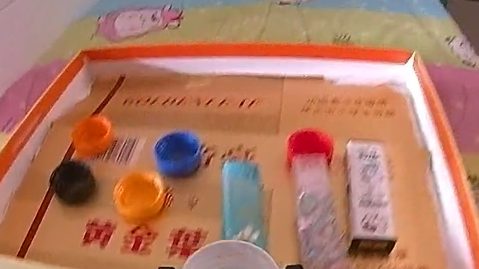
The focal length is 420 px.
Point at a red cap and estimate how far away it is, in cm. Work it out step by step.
Location: (306, 140)
Endpoints: (286, 148), (333, 145)
Apparent span = √((333 − 286)² + (148 − 145)²) = 47 px
True span ≈ 3.0 cm
Depth = focal length × true span / apparent span = 420 × 3.0 / 47 = 26.8 cm
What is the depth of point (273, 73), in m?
0.349
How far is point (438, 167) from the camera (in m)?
0.248
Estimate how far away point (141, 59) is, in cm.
36.0
